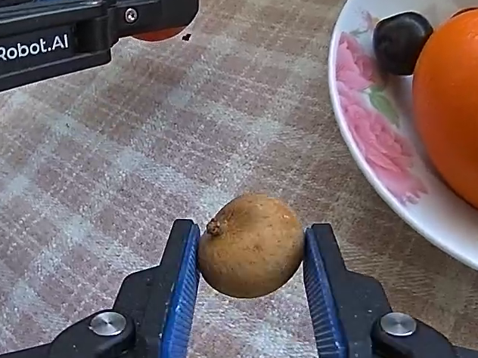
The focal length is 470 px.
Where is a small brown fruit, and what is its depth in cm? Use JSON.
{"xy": [251, 246], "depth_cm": 10.6}
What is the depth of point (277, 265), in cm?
10.7
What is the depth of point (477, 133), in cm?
11.9
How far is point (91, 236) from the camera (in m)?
0.186
